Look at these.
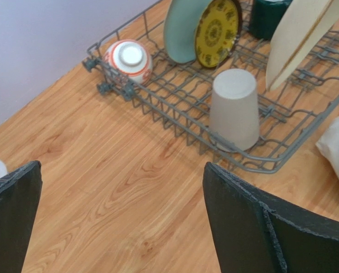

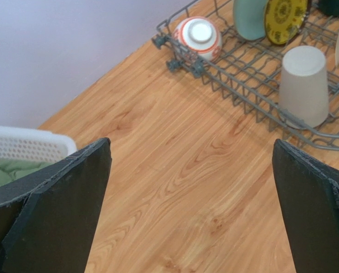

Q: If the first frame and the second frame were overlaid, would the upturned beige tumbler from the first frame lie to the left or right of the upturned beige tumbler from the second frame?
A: left
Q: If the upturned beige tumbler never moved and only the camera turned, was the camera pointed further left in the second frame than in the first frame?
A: yes
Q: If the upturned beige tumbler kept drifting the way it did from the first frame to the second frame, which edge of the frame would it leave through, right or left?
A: right
